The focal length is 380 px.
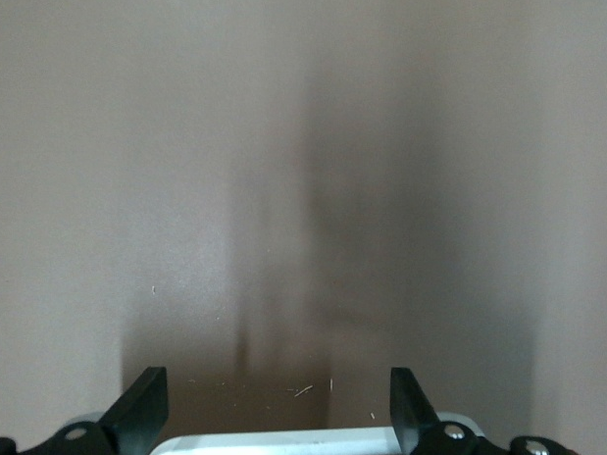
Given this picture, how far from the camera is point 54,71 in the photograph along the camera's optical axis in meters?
0.29

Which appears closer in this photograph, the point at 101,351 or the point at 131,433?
the point at 131,433

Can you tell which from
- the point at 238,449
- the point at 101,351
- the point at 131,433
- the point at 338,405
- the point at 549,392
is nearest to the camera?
the point at 131,433

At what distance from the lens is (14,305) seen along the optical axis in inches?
11.48

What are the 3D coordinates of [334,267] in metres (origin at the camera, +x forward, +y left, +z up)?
(0.320, -0.026, -0.033)

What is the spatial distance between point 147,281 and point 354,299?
170mm

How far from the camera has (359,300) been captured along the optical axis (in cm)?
32.3

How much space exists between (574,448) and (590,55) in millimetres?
361

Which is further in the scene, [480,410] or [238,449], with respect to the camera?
[480,410]

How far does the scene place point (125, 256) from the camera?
300mm

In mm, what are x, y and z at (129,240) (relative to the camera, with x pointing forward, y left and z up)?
(300, 138, -11)

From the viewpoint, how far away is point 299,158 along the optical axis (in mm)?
315

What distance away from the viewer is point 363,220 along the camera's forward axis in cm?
32.2

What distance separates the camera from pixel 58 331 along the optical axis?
0.969ft

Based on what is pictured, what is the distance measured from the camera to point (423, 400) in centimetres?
12.1

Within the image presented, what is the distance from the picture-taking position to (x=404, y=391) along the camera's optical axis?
0.13 meters

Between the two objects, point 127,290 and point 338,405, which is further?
point 338,405

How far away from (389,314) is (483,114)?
0.19 m

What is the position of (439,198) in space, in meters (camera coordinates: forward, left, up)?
(0.330, -0.118, 0.025)

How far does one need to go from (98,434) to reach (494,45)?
38.8 centimetres

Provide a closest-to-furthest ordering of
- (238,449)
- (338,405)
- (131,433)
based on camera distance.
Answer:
1. (131,433)
2. (238,449)
3. (338,405)

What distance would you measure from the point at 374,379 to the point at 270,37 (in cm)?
30.0

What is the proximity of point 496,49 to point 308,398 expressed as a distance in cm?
34.4
